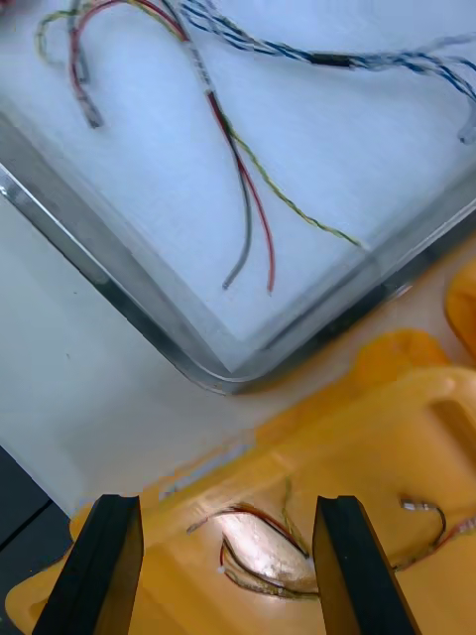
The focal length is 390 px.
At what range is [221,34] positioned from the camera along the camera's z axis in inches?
7.08

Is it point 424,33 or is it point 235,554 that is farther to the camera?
point 235,554

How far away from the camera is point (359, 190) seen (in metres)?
0.191

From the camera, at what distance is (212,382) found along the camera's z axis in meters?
0.211

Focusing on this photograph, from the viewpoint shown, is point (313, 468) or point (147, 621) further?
point (147, 621)

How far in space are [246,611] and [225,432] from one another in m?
0.154

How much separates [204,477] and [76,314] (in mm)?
128

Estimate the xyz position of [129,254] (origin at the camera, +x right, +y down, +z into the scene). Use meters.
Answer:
(-0.056, -0.035, 0.218)

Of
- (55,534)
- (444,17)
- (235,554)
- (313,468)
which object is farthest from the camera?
(55,534)

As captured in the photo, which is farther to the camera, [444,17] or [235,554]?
[235,554]

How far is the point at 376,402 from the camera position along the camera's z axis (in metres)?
0.156

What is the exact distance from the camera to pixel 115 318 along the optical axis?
242 mm

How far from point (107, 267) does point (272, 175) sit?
3.77 inches

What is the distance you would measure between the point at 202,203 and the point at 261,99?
0.057 meters

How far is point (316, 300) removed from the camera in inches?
8.08

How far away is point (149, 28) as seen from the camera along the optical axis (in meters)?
0.184

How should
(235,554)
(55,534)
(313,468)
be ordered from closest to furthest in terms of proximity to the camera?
(313,468) < (235,554) < (55,534)

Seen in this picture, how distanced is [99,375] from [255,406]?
4.07 inches

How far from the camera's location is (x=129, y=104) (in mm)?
196

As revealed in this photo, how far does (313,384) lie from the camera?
23.2cm

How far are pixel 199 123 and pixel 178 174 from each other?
0.087 feet

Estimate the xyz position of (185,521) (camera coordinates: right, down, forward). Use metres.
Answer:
(-0.022, 0.101, 0.193)

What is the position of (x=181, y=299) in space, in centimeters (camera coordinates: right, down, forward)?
(-2.7, -1.0, 22.2)
